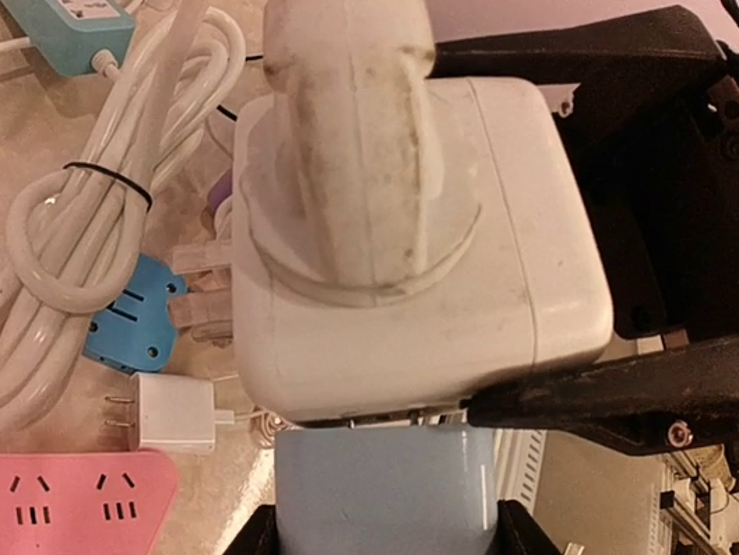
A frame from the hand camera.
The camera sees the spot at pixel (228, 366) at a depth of 29.3 centimeters.
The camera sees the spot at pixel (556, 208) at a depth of 7.2 centimeters.
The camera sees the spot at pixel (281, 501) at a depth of 8.3 centimeters.
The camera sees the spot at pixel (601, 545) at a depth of 49.1 centimeters.
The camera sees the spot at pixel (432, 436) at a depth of 8.2 centimeters.
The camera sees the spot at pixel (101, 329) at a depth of 23.2 centimeters.
